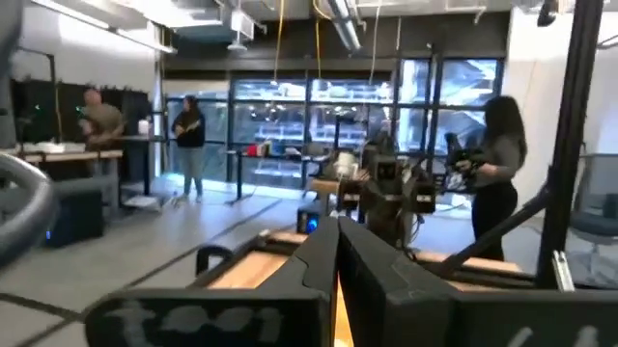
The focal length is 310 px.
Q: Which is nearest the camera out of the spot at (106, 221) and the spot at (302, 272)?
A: I'd say the spot at (302, 272).
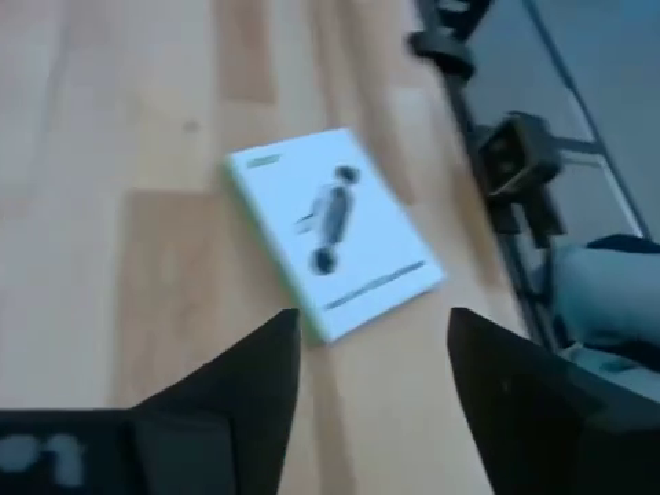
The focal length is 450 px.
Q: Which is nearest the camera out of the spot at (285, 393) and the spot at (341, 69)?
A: I'd say the spot at (285, 393).
